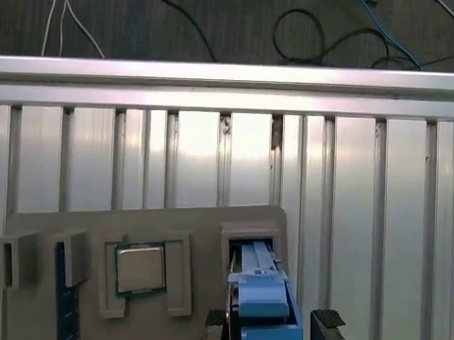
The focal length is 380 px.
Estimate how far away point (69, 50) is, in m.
1.135
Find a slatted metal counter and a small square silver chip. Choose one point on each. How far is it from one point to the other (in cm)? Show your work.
Slatted metal counter: at (399, 188), depth ≈ 28.9 cm
Small square silver chip: at (140, 267), depth ≈ 26.5 cm
Gap across the image ≈ 20.2 cm
Depth gap = 28.9 - 26.5 = 2.4 cm
Straight-line distance = √(gap across the image² + depth gap²) = √(20.2² + 2.4²) = 20.3 cm
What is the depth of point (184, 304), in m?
0.266
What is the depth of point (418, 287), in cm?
28.8
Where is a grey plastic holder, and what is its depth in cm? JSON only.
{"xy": [41, 329], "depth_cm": 27.3}
